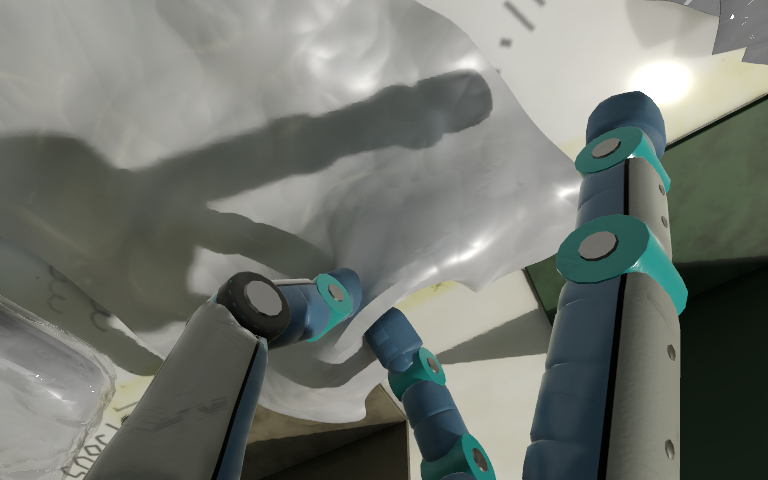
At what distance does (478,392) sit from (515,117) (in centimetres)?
15.0

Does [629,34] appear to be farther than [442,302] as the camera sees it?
No

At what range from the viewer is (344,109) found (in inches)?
4.55

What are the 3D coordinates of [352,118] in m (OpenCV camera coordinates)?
(-0.010, -0.039, 0.118)

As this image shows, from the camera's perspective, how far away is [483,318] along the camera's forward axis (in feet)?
0.59

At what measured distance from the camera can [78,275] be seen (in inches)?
5.75

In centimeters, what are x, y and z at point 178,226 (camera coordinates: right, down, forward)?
(-7.4, -0.5, 13.2)

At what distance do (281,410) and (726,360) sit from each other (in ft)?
0.62

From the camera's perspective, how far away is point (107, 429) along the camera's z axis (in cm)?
19.7

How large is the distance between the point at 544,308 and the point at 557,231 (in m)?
0.06

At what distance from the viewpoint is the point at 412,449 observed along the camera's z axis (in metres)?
0.22

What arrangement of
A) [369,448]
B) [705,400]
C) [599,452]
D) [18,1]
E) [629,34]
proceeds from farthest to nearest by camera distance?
1. [369,448]
2. [705,400]
3. [629,34]
4. [18,1]
5. [599,452]

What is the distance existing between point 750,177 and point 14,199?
278mm

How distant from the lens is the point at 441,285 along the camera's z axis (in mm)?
168

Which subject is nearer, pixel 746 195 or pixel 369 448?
pixel 746 195

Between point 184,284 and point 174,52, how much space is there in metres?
0.08

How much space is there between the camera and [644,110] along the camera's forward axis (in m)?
0.08

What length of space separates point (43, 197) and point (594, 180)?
16.7cm

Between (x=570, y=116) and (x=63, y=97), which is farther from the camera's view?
(x=570, y=116)

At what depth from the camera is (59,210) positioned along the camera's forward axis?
128 mm

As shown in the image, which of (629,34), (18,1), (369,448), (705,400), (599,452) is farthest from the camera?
(369,448)

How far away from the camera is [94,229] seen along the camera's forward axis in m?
0.13

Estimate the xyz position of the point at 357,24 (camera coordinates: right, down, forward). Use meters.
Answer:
(-0.008, -0.063, 0.108)
